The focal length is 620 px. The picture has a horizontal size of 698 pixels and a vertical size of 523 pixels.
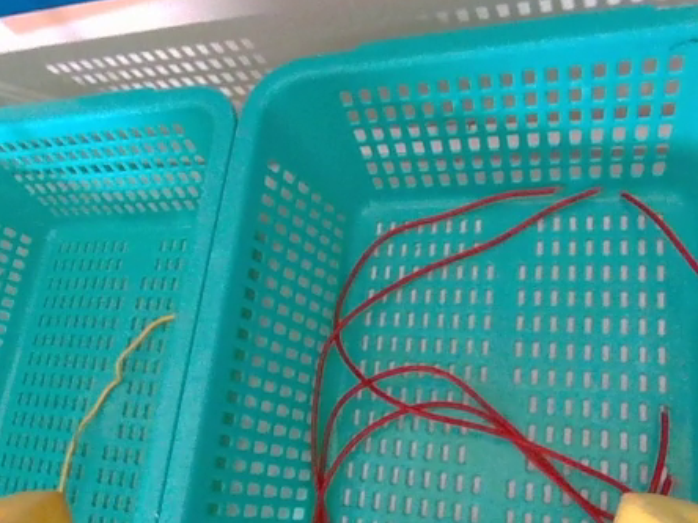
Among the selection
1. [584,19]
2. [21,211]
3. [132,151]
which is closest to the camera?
[584,19]

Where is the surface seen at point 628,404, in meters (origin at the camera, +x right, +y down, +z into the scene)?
(0.143, 0.073, 0.314)

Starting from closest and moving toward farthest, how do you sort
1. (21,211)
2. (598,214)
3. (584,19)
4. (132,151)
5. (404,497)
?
(584,19)
(404,497)
(598,214)
(132,151)
(21,211)

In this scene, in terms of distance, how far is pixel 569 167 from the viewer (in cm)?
35.1

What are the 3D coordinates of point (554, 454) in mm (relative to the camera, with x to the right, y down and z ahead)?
(100, 94, 297)

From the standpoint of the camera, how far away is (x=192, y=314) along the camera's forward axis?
299 millimetres

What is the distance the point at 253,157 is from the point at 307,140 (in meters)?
0.042

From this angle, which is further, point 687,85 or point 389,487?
point 389,487

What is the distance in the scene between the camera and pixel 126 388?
417 mm

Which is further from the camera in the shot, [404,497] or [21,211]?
[21,211]

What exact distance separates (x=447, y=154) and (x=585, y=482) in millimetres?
192

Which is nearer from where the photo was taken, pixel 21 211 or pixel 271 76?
pixel 271 76

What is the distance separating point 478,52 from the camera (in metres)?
0.300

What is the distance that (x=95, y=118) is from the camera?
0.379m

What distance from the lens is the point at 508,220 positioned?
0.372m

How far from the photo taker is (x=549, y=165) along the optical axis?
35.3 cm

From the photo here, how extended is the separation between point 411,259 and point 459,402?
9.4cm

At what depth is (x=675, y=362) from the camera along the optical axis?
0.314 meters

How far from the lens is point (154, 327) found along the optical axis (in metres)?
0.428

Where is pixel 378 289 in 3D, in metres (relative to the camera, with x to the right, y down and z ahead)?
(0.018, 0.018, 0.385)

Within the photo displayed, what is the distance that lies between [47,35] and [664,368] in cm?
43.2

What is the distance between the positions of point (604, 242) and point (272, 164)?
0.623 feet

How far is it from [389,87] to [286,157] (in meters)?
0.068
